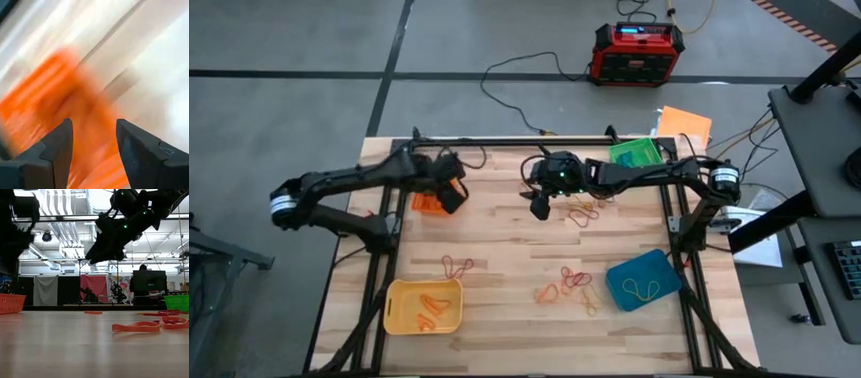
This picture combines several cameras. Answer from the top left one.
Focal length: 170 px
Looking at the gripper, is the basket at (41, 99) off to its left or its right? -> left
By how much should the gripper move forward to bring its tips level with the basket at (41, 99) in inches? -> 5.1 inches
